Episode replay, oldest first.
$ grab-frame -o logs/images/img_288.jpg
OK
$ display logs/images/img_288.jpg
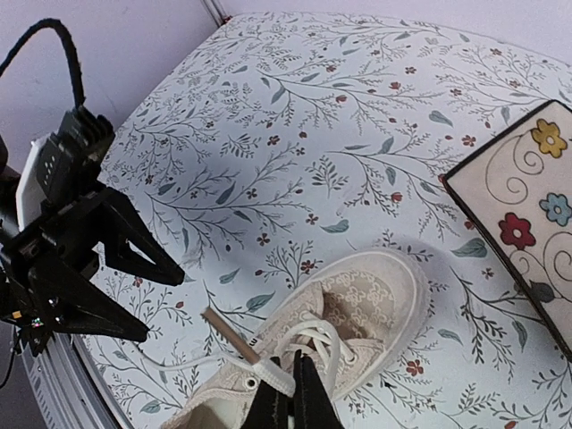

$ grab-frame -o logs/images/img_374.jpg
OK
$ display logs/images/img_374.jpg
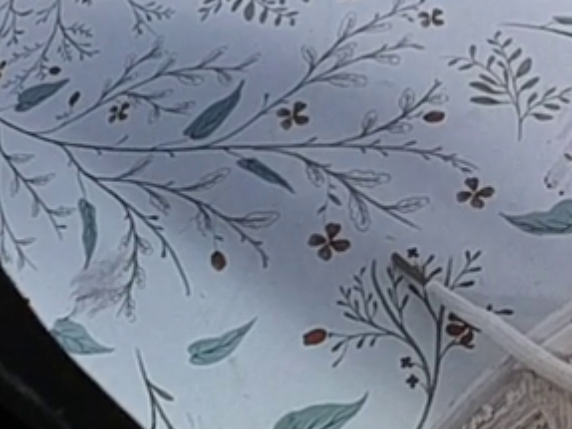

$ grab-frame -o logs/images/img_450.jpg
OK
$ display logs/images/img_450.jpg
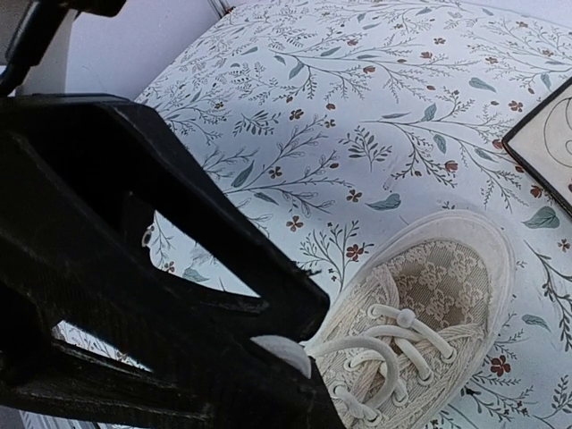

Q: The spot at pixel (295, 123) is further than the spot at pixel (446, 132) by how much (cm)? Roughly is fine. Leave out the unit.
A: 7
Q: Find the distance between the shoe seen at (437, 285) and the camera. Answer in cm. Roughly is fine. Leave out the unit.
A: 15
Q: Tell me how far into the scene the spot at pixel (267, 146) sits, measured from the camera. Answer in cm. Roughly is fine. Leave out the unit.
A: 31
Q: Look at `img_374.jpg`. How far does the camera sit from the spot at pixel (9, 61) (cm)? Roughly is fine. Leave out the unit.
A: 36
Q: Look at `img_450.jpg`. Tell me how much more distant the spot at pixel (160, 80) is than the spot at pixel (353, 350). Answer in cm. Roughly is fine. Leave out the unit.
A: 40
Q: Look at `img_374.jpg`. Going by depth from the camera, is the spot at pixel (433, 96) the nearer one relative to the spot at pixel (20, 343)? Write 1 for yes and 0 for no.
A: 0
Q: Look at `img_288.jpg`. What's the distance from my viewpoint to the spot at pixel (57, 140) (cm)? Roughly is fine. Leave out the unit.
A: 11
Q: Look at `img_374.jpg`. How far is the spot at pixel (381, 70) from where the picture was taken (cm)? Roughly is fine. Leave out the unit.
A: 28
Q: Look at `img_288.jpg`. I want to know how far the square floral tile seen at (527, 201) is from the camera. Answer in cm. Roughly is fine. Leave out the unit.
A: 22
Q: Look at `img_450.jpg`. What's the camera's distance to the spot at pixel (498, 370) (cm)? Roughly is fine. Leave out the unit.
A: 14
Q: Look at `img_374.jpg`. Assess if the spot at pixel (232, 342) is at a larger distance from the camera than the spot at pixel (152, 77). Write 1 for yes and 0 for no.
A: 0
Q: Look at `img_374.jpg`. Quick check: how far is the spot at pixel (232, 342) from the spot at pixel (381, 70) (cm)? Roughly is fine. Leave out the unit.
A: 13
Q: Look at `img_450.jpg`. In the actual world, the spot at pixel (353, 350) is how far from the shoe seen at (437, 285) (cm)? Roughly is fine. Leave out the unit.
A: 6
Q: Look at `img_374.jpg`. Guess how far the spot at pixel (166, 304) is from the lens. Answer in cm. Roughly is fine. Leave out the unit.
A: 25
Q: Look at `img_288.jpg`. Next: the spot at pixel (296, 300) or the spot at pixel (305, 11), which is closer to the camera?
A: spot at pixel (296, 300)
